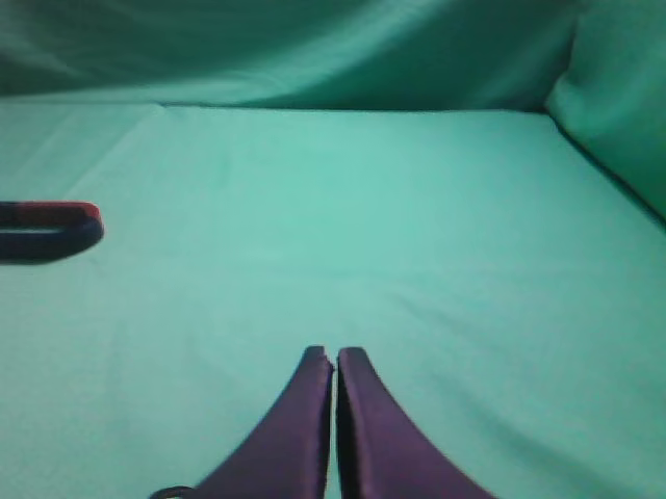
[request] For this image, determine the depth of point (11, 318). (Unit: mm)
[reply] about 330 mm
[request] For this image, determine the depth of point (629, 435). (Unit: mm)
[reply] about 267 mm
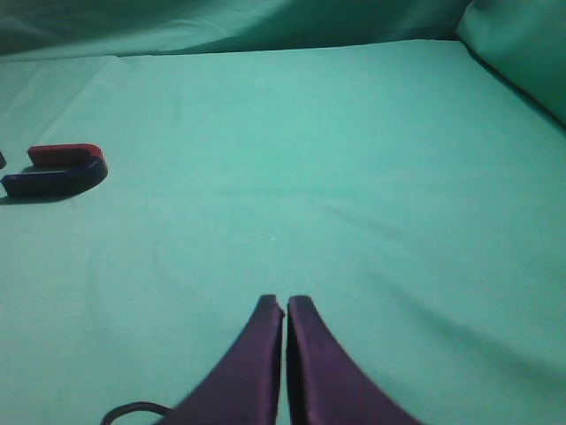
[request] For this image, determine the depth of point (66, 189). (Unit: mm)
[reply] about 371 mm
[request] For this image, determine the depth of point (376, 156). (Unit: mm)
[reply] about 394 mm
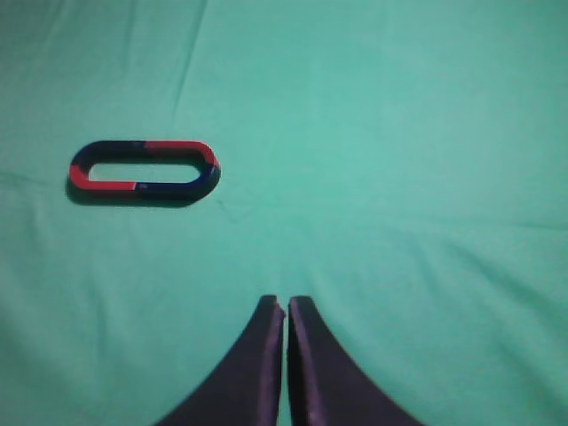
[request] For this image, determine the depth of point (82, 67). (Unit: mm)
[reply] about 550 mm
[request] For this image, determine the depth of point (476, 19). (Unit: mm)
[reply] about 498 mm
